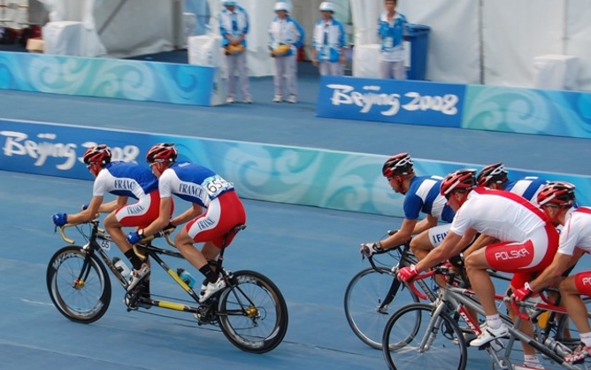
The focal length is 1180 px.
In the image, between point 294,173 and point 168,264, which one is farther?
point 294,173

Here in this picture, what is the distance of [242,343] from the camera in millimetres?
9735

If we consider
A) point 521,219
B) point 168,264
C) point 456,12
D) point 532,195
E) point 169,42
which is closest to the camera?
point 521,219

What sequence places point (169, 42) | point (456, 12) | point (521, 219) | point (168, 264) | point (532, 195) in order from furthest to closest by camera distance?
point (169, 42) → point (456, 12) → point (168, 264) → point (532, 195) → point (521, 219)

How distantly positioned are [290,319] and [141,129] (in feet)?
29.5

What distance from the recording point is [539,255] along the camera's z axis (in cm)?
860

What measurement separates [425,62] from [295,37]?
3354mm

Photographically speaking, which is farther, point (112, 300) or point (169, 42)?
point (169, 42)

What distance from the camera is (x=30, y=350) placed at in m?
9.55

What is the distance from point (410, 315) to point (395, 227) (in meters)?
4.51

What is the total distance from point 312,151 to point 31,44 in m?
14.0

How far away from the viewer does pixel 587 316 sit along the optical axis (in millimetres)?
8406

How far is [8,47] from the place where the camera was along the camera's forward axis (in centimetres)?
2985

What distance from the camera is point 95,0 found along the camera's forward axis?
26.3m

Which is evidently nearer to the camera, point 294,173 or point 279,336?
point 279,336

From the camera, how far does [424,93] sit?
19.6 m

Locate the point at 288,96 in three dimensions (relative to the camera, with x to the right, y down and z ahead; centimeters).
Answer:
(-13, -168, 2263)

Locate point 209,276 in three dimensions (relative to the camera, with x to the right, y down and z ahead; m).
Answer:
(-0.71, 0.76, 9.77)

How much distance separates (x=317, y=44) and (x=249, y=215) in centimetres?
868

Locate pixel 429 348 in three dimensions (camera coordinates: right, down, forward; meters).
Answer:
(1.02, 1.24, 9.07)

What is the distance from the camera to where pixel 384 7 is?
23403 mm

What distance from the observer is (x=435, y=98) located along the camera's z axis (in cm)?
1951

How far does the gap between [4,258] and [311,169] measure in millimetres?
4186
